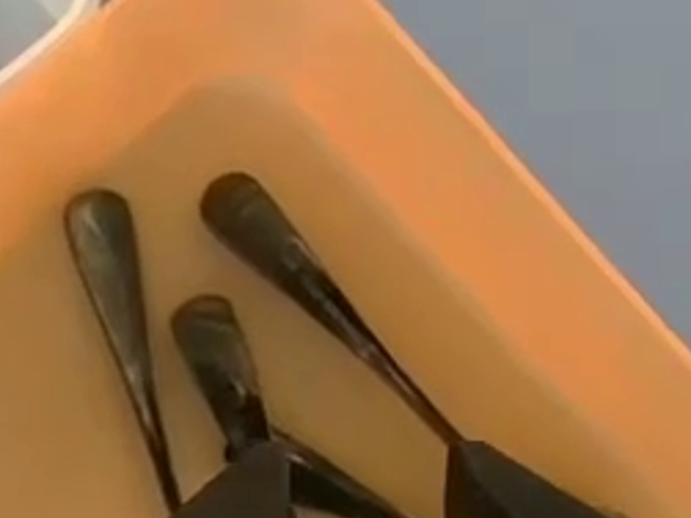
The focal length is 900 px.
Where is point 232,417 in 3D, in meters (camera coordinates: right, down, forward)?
(-0.028, 0.040, 0.220)

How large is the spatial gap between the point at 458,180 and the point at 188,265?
7.3cm

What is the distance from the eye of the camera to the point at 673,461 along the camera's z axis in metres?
0.21

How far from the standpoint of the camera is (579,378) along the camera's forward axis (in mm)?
218

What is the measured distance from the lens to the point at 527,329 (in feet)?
0.72

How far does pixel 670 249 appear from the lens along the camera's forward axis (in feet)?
0.82

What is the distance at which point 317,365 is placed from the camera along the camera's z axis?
22.7 centimetres

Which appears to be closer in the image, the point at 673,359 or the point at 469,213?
the point at 673,359

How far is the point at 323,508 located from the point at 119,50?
0.390ft

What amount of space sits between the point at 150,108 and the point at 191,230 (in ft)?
0.10

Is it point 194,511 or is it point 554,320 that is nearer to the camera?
point 194,511

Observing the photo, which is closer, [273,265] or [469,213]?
[469,213]

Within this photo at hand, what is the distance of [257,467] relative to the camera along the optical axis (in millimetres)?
92

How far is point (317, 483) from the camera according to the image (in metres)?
0.22

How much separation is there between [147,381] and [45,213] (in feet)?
0.16

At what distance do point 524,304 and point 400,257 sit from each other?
0.04 meters

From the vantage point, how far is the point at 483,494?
89mm

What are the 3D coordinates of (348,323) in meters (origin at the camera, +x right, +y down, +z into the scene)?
(0.000, 0.017, 0.228)

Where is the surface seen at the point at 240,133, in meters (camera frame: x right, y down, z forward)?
(-0.027, -0.031, 0.230)

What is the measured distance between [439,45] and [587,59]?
4.2cm

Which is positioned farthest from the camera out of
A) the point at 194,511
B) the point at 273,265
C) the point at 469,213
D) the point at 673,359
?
the point at 273,265

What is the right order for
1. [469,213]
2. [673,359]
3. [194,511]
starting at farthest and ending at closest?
[469,213]
[673,359]
[194,511]

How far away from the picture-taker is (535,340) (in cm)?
22.3
